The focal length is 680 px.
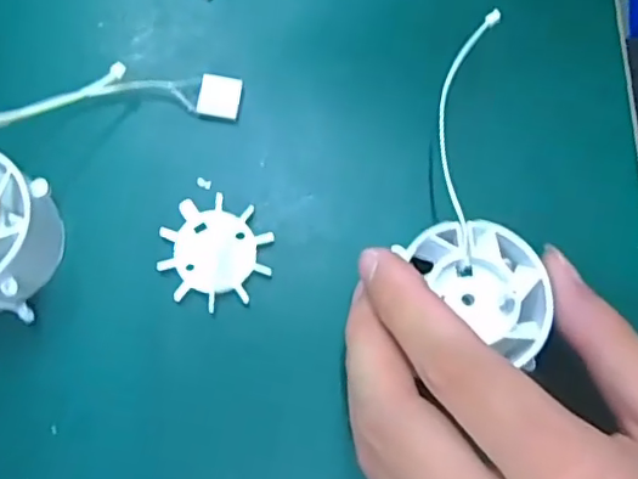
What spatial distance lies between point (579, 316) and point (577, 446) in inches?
2.04

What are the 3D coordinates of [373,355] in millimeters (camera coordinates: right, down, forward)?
(16, 34, 202)

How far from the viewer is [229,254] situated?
24.5 cm

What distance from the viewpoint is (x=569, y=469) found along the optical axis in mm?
166

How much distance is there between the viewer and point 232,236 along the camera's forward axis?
9.71 inches

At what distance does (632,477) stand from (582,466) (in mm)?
14

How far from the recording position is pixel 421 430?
0.614 ft

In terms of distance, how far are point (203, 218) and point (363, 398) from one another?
0.09m

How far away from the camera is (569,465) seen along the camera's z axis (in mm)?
167

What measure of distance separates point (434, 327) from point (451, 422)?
1.02 inches

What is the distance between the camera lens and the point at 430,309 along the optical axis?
0.19 m

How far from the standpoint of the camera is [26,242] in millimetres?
221

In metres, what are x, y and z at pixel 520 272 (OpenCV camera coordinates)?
(0.065, 0.011, 0.222)

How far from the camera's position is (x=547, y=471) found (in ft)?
0.55

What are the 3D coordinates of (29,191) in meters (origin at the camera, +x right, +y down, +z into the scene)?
(-0.097, -0.016, 0.224)

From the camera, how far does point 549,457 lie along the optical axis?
0.554 feet
